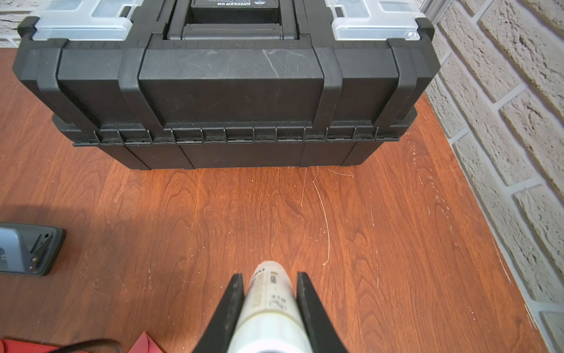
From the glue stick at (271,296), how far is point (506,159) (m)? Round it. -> 0.44 m
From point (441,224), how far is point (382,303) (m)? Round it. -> 0.15 m
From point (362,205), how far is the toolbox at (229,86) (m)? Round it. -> 0.24 m
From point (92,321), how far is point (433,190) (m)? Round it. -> 0.49 m
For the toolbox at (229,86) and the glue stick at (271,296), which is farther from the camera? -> the toolbox
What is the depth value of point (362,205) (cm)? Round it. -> 30 cm
